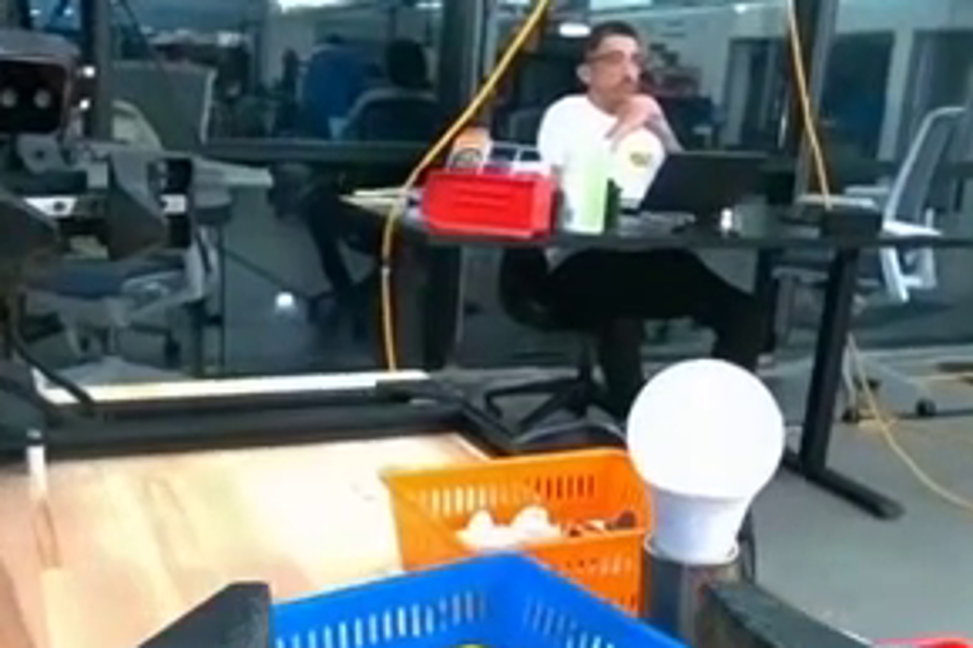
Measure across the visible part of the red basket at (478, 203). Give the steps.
True span: about 32.2 cm
Opposite edges: (421, 201), (551, 208)
Apparent span = sqrt((551 - 421)^2 + (208 - 201)^2) = 130 px
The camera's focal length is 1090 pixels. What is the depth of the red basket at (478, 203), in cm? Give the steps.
Distance from the camera = focal length * true span / apparent span = 1090 * 32.2 / 130 = 270.0 cm
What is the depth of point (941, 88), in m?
4.361
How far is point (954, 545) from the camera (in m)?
2.996
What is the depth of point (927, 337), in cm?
474.8
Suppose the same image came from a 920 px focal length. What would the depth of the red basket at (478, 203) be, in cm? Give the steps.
Distance from the camera = focal length * true span / apparent span = 920 * 32.2 / 130 = 227.9 cm
